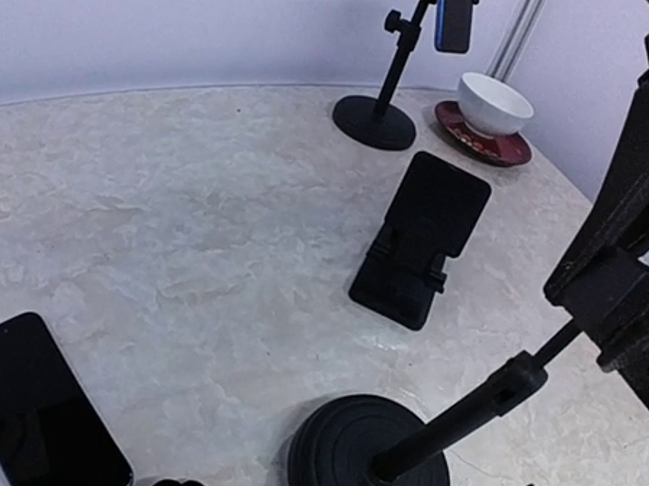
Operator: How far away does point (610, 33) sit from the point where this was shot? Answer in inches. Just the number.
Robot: 27.5
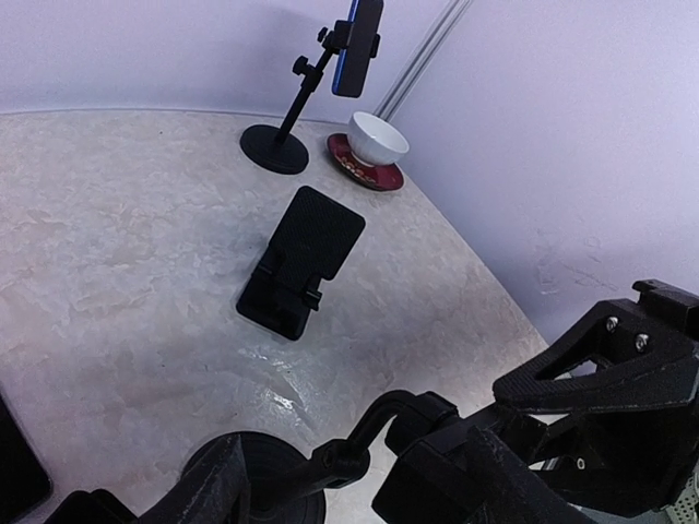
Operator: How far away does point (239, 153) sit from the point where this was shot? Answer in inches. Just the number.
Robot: 20.9
